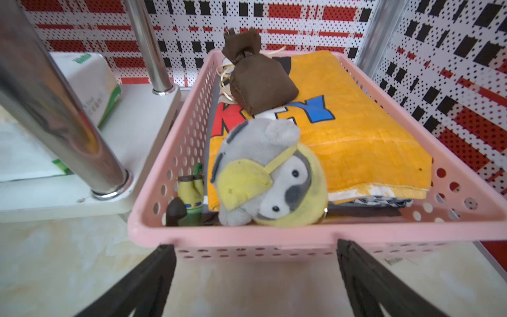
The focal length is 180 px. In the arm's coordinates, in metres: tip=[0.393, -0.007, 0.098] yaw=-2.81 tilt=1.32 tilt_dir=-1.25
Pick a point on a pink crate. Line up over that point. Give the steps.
Pink crate: at (274, 236)
Where the gripper would land: (253, 300)
Gap right in the picture: about 0.011 m
Gap up in the picture: about 0.013 m
Picture right, in the arm's axes = (cos(yaw), sin(yaw)) = (cos(-2.81), sin(-2.81)) = (-0.946, -0.326)
Picture up, in the arm's axes = (-sin(yaw), cos(yaw)) = (0.326, -0.946)
Move = gap right * picture right + gap up * picture up = 0.011 * (-0.946, -0.326) + 0.013 * (0.326, -0.946) = (-0.006, -0.016) m
Goal = tip + move = (0.393, -0.007) + (-0.006, -0.016) = (0.387, -0.023) m
Length of the move = sqrt((-0.006)^2 + (-0.016)^2) = 0.017 m
Already lined up (within 0.02 m)? 0.017 < 0.02, so yes
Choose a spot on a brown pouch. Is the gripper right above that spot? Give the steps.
Brown pouch: at (261, 82)
Where the gripper would land: (253, 300)
Gap right in the picture: about 0.005 m
Gap up in the picture: about 0.171 m
Picture right, in the arm's axes = (cos(yaw), sin(yaw)) = (cos(-2.81), sin(-2.81)) = (-0.946, -0.326)
Picture up, in the arm's axes = (-sin(yaw), cos(yaw)) = (0.326, -0.946)
Move = gap right * picture right + gap up * picture up = 0.005 * (-0.946, -0.326) + 0.171 * (0.326, -0.946) = (0.051, -0.163) m
Goal = tip + move = (0.393, -0.007) + (0.051, -0.163) = (0.444, -0.170) m
Length of the move = sqrt(0.051^2 + (-0.163)^2) = 0.171 m
Lined up (within 0.02 m)? 0.171 >= 0.02, so no
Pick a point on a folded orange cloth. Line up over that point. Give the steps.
Folded orange cloth: at (356, 131)
Where the gripper would land: (253, 300)
Gap right in the picture: about 0.101 m
Gap up in the picture: about 0.112 m
Picture right, in the arm's axes = (cos(yaw), sin(yaw)) = (cos(-2.81), sin(-2.81)) = (-0.946, -0.326)
Picture up, in the arm's axes = (-sin(yaw), cos(yaw)) = (0.326, -0.946)
Move = gap right * picture right + gap up * picture up = 0.101 * (-0.946, -0.326) + 0.112 * (0.326, -0.946) = (-0.059, -0.139) m
Goal = tip + move = (0.393, -0.007) + (-0.059, -0.139) = (0.334, -0.146) m
Length of the move = sqrt((-0.059)^2 + (-0.139)^2) = 0.151 m
Already lined up (within 0.02 m)? 0.151 >= 0.02, so no
